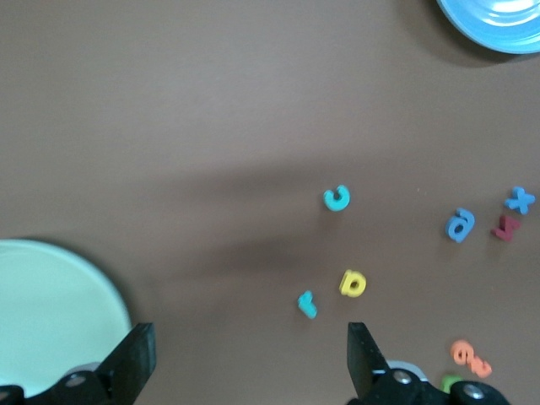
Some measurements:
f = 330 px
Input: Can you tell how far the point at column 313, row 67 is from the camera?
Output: Somewhere near 0.310 metres.
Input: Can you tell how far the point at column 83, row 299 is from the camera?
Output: Somewhere near 0.328 metres.
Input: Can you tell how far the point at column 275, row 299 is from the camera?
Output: Somewhere near 0.357 metres.
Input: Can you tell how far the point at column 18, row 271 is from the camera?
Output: Somewhere near 0.316 metres.
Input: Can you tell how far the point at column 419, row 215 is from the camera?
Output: Somewhere near 0.352 metres.
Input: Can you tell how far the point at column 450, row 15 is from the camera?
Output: Somewhere near 0.294 metres.
